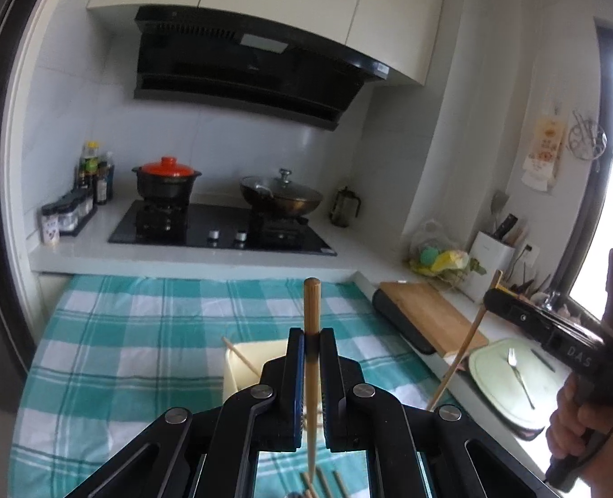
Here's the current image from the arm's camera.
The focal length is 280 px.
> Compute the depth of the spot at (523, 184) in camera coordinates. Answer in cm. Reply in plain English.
The camera sees the spot at (523, 184) at a depth of 83.1 centimeters.
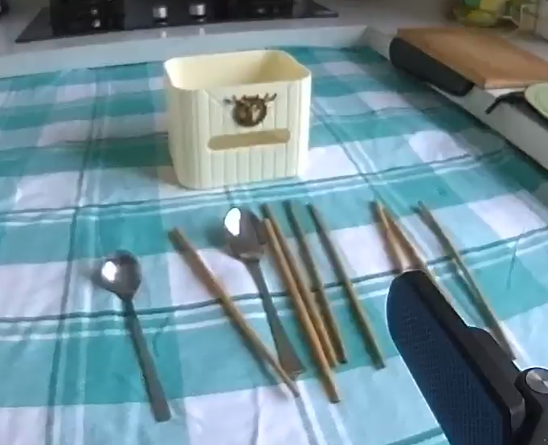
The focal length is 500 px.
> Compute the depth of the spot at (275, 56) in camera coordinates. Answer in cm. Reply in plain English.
The camera sees the spot at (275, 56) at a depth of 62.7 centimeters.
